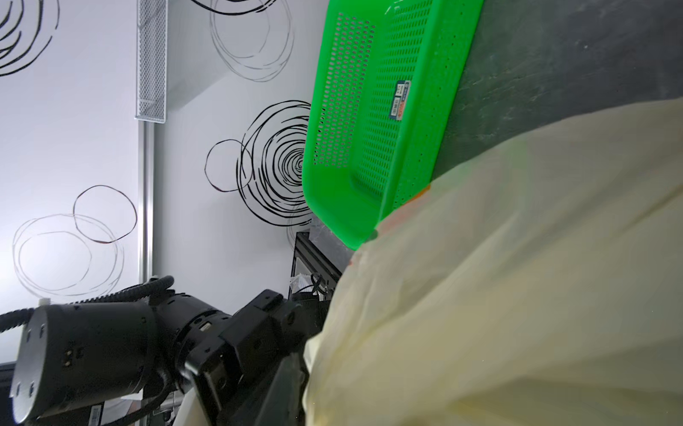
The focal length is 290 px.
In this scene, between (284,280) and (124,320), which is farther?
(284,280)

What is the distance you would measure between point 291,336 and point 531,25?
356 mm

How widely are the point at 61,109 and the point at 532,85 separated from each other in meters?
0.753

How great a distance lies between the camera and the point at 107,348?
0.161 meters

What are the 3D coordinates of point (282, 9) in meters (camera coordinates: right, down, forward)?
(-0.138, -0.438, 0.637)

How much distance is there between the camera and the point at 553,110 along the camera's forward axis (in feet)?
0.947

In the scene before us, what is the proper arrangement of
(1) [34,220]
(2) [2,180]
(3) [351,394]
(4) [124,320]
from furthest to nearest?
1. (1) [34,220]
2. (2) [2,180]
3. (4) [124,320]
4. (3) [351,394]

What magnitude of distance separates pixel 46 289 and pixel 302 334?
71.9 cm

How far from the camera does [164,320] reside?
8.24 inches

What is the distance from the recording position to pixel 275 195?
0.756 m

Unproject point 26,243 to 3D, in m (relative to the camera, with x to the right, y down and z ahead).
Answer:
(-0.642, 0.059, 0.521)

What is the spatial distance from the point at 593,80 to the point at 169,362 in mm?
396

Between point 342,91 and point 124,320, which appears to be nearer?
point 124,320

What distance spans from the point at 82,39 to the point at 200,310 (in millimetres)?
590

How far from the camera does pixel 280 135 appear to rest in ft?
2.346

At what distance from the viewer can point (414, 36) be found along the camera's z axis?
0.435 m

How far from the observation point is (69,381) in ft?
0.471

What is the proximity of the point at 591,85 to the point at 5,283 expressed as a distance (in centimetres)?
96.6

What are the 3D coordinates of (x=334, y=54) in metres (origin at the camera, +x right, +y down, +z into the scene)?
(-0.015, -0.256, 0.491)

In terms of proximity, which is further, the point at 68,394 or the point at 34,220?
the point at 34,220

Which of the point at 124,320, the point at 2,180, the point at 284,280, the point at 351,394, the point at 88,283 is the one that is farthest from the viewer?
the point at 284,280

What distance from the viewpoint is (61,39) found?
0.467 meters

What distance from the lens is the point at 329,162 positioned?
555 mm
